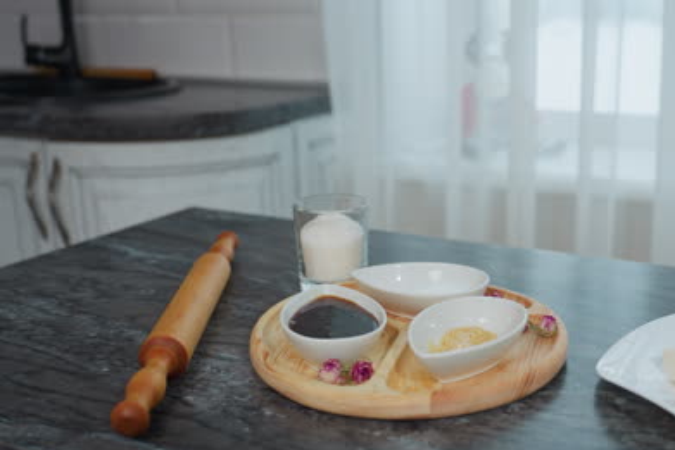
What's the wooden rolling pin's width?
About 0.044 m.
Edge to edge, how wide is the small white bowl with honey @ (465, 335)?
About 0.076 m.
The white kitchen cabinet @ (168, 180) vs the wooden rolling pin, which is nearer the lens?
The wooden rolling pin.
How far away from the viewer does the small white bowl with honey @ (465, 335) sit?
About 1.095 m.
